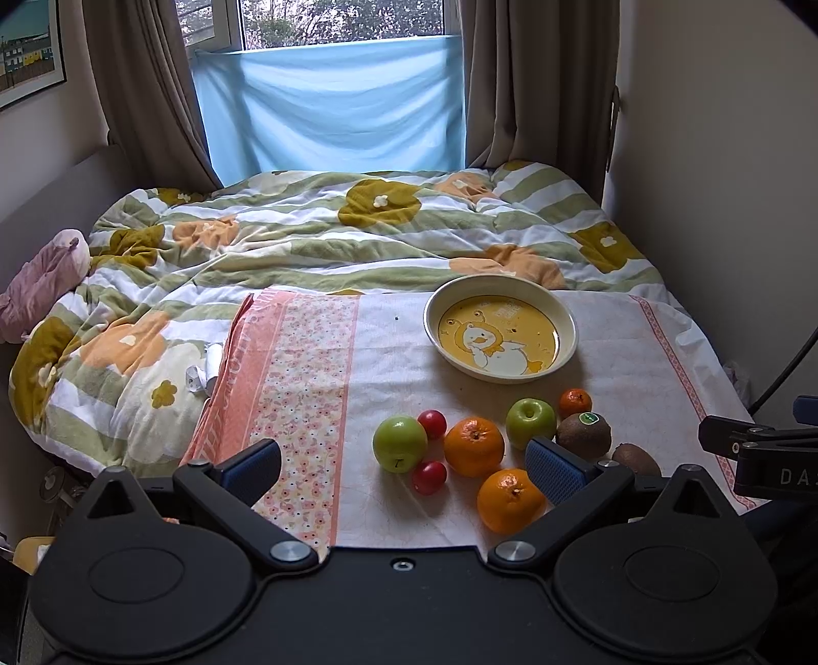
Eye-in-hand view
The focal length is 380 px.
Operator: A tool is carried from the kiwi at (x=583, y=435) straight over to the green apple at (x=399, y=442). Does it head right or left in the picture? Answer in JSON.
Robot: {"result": "left"}
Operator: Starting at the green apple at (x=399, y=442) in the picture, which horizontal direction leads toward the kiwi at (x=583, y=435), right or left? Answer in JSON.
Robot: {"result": "right"}
